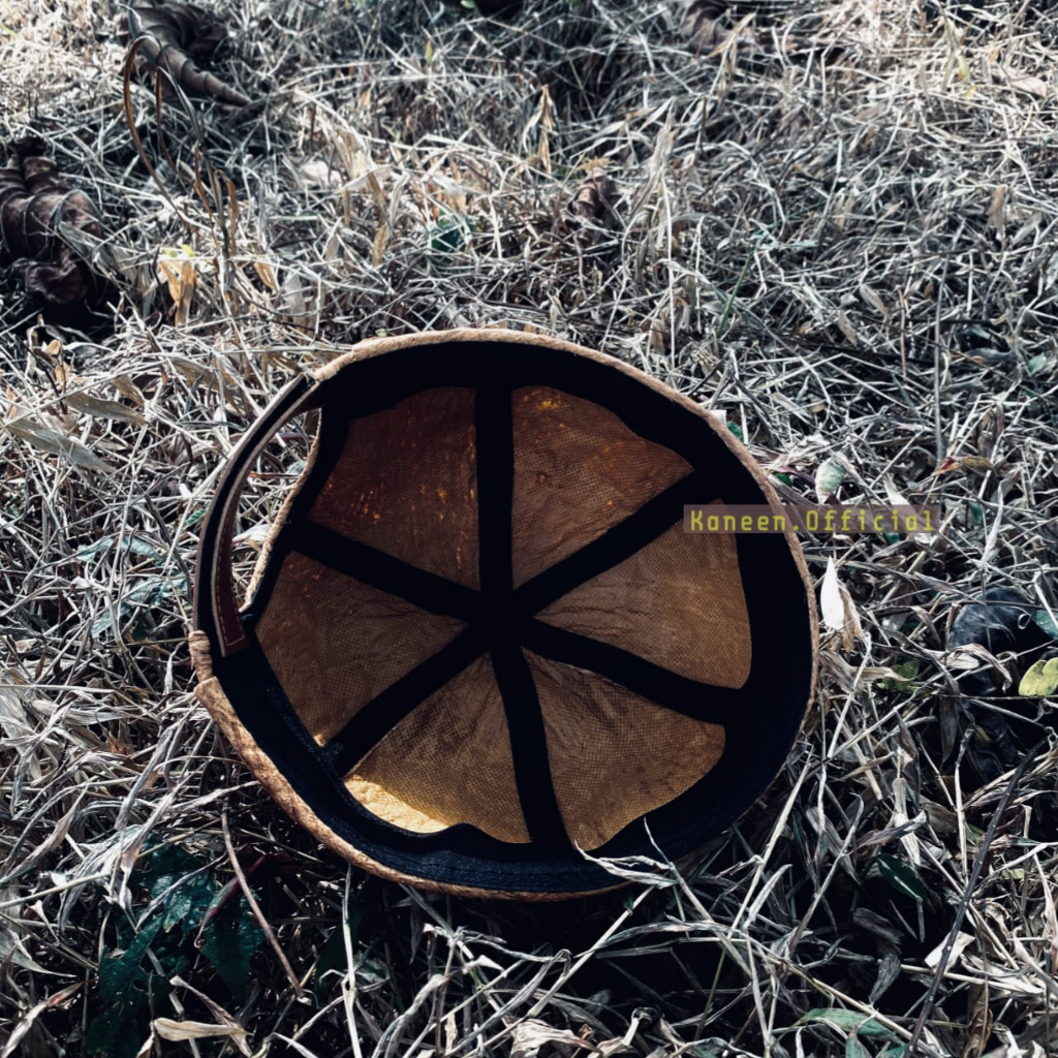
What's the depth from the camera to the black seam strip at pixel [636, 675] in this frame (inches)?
18.9 in
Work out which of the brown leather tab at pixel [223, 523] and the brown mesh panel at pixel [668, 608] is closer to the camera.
the brown leather tab
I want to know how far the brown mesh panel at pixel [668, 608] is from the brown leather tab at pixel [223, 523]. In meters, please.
0.159 m
